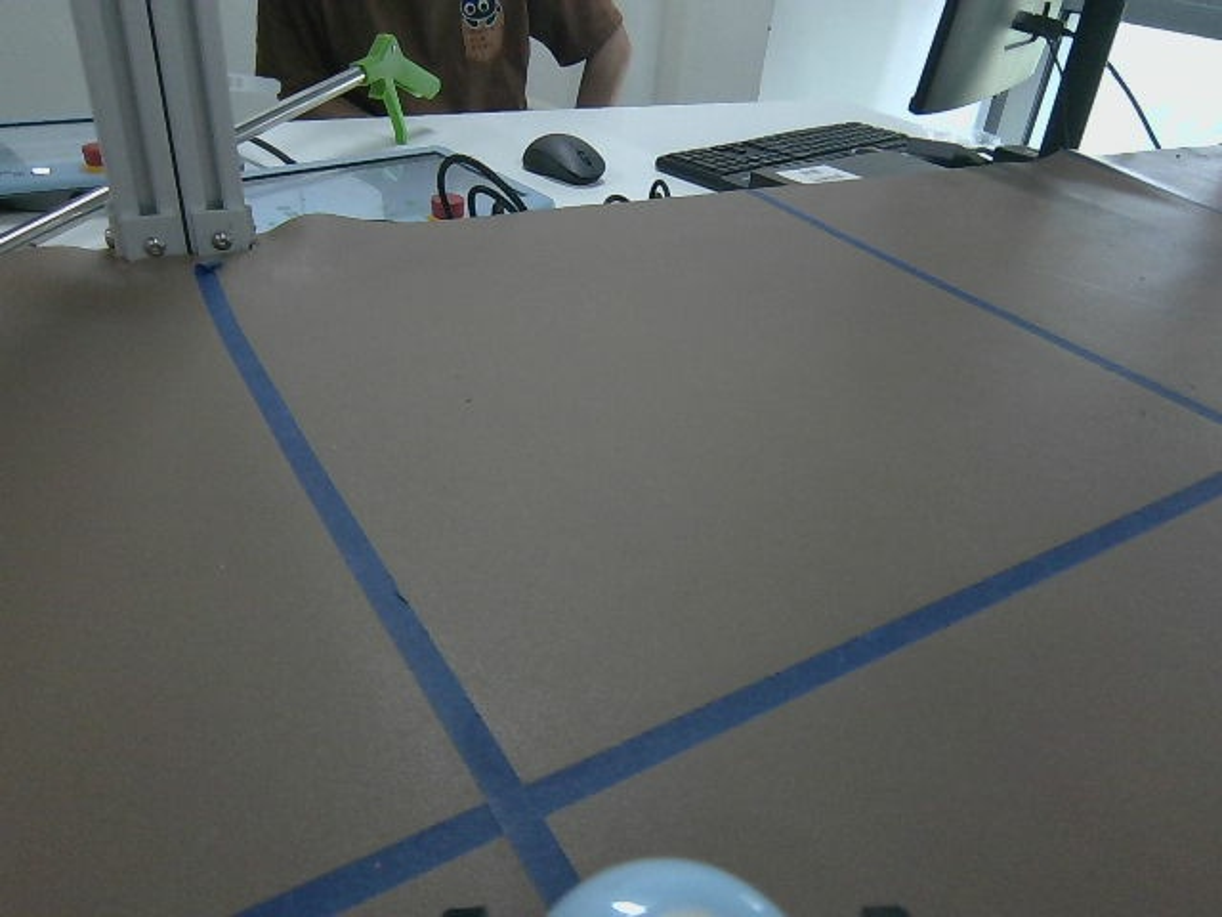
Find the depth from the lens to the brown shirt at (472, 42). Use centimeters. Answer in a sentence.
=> From the lens, the brown shirt at (472, 42) is about 140.5 cm away.
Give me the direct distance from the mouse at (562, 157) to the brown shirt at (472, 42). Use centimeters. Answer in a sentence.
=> As the crow flies, the mouse at (562, 157) to the brown shirt at (472, 42) is 55.3 cm.
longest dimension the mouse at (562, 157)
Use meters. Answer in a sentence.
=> The longest side of the mouse at (562, 157) is approximately 0.089 m.
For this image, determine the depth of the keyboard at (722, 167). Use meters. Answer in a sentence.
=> The camera is separated from the keyboard at (722, 167) by 1.029 m.
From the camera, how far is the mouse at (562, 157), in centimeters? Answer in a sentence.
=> The z-distance from the camera to the mouse at (562, 157) is 98.9 cm.
